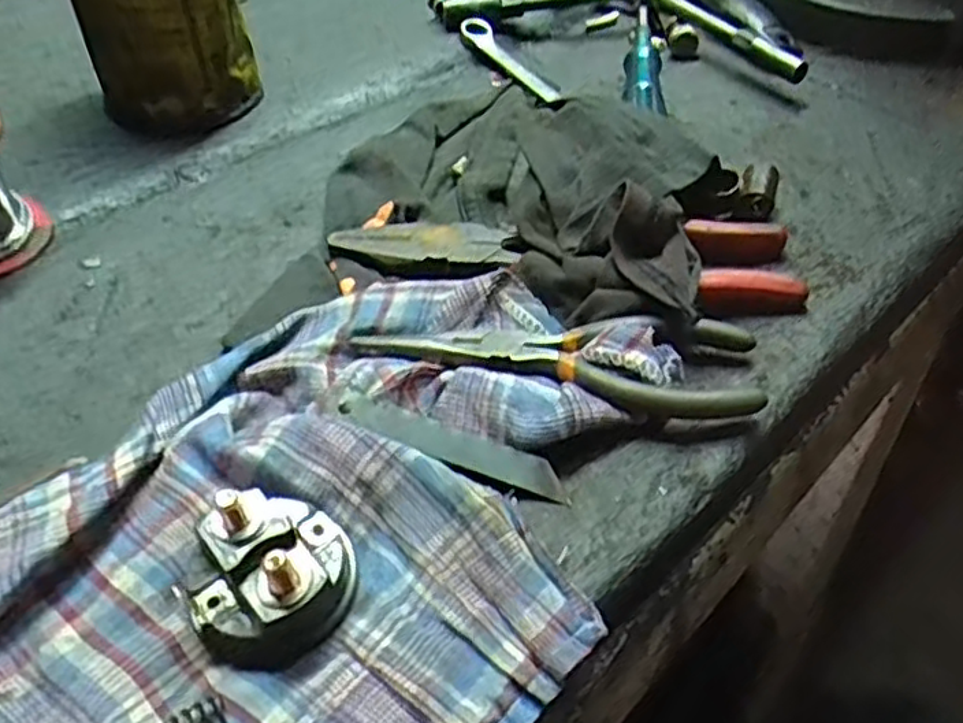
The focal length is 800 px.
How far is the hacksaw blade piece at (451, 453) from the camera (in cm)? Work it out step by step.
Edge pixels: (337, 405), (561, 485)
Real size parallel to the image plane ~ 8.3 cm
Apparent size = sqrt((561 - 337)**2 + (485 - 405)**2) = 238 px
Distance from the camera = focal length * real size / apparent size = 800 * 8.3 / 238 = 27.9 cm
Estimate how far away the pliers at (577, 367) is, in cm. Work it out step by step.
Edge pixels: (363, 335), (742, 417)
Real size parallel to the image plane ~ 14.7 cm
Apparent size = sqrt((742 - 363)**2 + (417 - 335)**2) = 388 px
Distance from the camera = focal length * real size / apparent size = 800 * 14.7 / 388 = 30.3 cm
